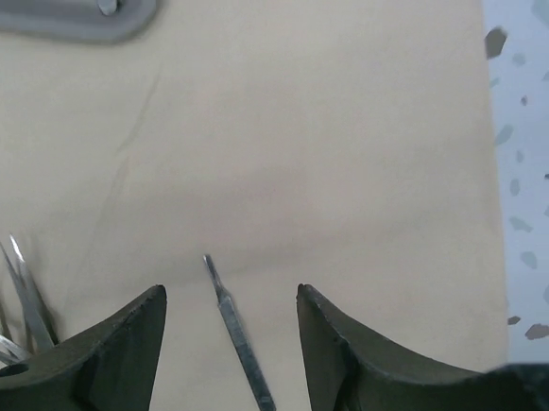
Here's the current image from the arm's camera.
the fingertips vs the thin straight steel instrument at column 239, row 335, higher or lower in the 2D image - Higher.
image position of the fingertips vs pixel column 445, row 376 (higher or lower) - Higher.
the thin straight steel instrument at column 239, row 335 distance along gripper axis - 3 cm.
